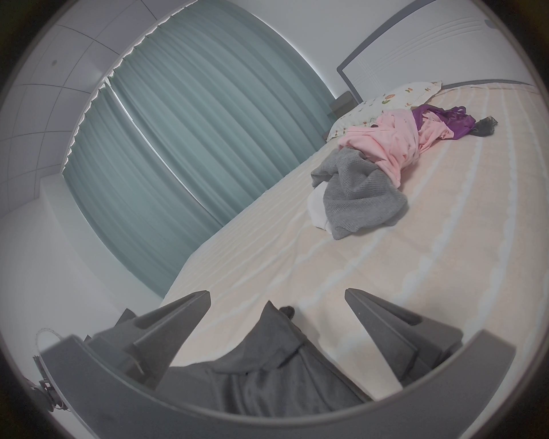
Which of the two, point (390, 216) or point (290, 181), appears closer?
point (390, 216)

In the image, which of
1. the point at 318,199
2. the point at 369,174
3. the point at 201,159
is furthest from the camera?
the point at 201,159

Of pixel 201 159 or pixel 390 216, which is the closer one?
pixel 390 216

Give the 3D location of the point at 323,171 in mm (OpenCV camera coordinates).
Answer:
(106, -103, 296)

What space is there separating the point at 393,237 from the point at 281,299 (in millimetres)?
180

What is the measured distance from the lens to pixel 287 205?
51.5 centimetres

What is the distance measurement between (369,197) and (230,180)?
1.282m

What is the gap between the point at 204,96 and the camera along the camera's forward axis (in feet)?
3.324

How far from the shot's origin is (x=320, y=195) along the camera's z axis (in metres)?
0.298

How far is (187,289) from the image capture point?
1.778 feet

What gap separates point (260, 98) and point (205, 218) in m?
1.252

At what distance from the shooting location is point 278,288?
232mm

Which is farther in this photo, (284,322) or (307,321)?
(307,321)

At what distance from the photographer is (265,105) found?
1116 mm

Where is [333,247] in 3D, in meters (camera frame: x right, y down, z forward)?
(0.094, 0.044, 0.222)

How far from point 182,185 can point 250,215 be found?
0.946 meters

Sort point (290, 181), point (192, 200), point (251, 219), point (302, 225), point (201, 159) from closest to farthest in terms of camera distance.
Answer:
point (302, 225) < point (251, 219) < point (290, 181) < point (201, 159) < point (192, 200)

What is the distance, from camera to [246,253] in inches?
17.05

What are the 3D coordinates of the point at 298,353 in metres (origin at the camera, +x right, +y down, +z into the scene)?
(0.024, 0.131, 0.113)

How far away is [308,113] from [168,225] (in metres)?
1.847

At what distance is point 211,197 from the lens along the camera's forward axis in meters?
1.344

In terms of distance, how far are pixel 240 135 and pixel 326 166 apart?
118.1 cm

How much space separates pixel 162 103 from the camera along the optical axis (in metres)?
0.966
